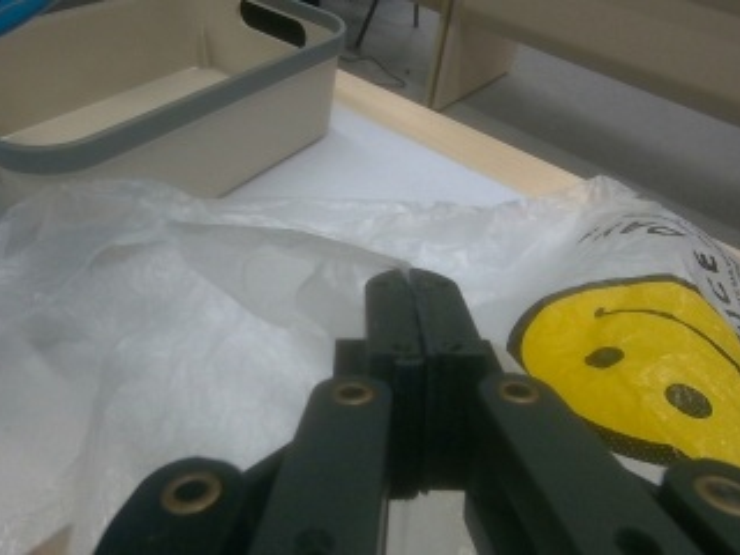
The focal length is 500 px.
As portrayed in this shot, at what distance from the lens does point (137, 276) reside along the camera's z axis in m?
0.27

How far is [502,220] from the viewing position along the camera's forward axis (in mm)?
316

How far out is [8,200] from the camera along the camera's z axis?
292 mm

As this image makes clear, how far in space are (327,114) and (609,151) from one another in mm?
1739

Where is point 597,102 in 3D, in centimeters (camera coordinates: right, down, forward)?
(95.1, -73.0, 210.7)

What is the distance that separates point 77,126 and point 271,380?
12.04 inches

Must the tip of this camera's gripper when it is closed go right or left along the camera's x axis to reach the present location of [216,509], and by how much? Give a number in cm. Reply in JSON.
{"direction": "left", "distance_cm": 2.3}

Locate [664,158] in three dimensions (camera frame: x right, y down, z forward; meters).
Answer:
(1.090, -0.441, 1.867)

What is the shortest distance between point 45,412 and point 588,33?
1619 mm

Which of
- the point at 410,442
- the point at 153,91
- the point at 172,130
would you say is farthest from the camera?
the point at 153,91

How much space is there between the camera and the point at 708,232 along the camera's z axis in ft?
5.25

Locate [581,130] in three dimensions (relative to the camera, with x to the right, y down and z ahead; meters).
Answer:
(0.815, -0.566, 1.945)

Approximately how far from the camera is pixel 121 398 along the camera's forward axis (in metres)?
0.25

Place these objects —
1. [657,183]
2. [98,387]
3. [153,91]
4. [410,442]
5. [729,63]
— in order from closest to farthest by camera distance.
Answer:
[410,442], [98,387], [153,91], [729,63], [657,183]

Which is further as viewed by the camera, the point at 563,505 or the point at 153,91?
the point at 153,91

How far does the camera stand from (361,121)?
46.6 centimetres

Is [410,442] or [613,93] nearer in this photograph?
[410,442]

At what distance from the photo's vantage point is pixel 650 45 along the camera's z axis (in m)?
1.36

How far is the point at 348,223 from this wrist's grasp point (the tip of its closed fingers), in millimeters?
215

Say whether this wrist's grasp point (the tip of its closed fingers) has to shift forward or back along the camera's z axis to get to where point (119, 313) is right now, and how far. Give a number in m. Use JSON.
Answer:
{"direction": "forward", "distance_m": 0.159}

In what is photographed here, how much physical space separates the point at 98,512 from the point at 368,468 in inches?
8.43

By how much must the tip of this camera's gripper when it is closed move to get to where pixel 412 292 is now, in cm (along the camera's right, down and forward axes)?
(0.2, -0.4, -0.8)

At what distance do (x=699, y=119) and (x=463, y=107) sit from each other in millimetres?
1021

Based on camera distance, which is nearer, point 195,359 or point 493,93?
point 195,359

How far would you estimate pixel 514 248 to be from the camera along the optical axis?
11.92 inches

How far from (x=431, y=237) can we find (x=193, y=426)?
0.17 meters

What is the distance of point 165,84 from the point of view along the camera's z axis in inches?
18.55
